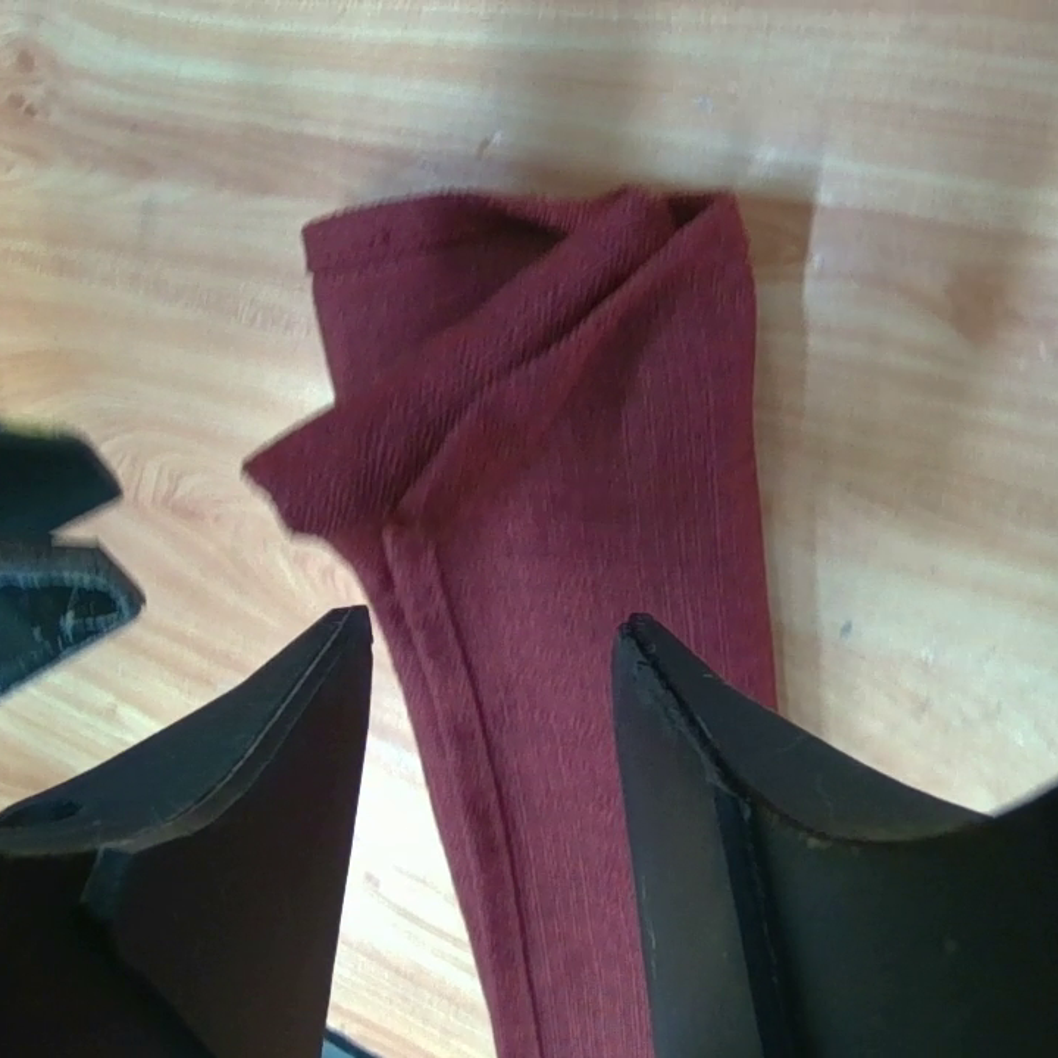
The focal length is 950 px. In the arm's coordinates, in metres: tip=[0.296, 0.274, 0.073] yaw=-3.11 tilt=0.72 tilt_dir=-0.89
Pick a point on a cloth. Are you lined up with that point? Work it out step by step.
Cloth: pixel (517, 475)
Going straight down, the gripper lands at: (599, 544)
Offset right in the picture ≈ -0.016 m
Offset up in the picture ≈ 0.013 m
Picture right, in the arm's axes = (cos(yaw), sin(yaw)) = (cos(-3.11), sin(-3.11)) = (-1.000, -0.032)
Picture up, in the arm's axes = (-sin(yaw), cos(yaw)) = (0.032, -1.000)
Move = offset right * picture right + offset up * picture up = -0.016 * (-1.000, -0.032) + 0.013 * (0.032, -1.000) = (0.016, -0.012) m
Goal = tip + move = (0.296, 0.274) + (0.016, -0.012) = (0.312, 0.262) m
Length of the move = sqrt(0.016^2 + (-0.012)^2) = 0.02000 m
Lined up (within 0.02 m)? 0.02000 >= 0.02, so no
